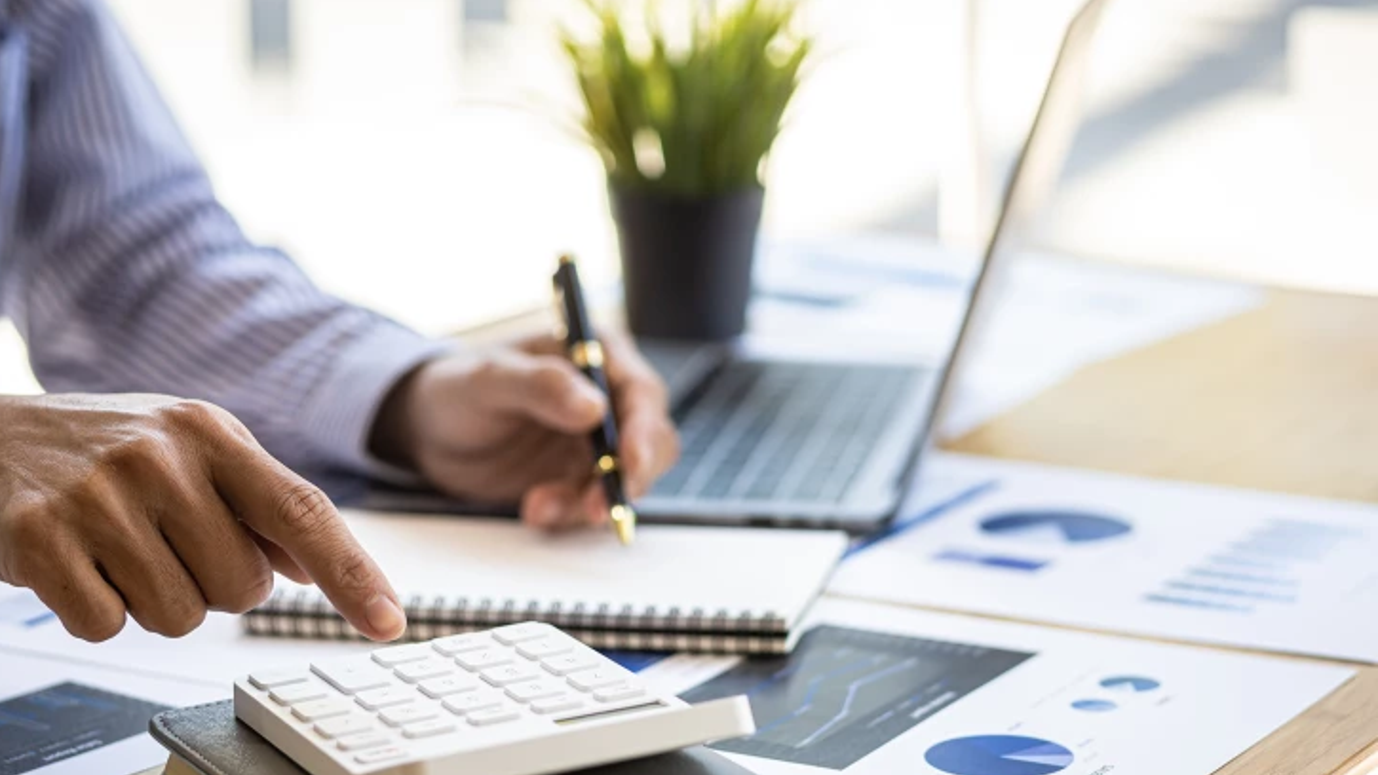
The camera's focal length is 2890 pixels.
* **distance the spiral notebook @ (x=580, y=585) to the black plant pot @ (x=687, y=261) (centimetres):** 40.8
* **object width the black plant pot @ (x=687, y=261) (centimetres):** 7.2
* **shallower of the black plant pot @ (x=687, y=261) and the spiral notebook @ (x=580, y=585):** spiral notebook
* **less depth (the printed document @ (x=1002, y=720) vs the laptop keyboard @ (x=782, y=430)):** printed document
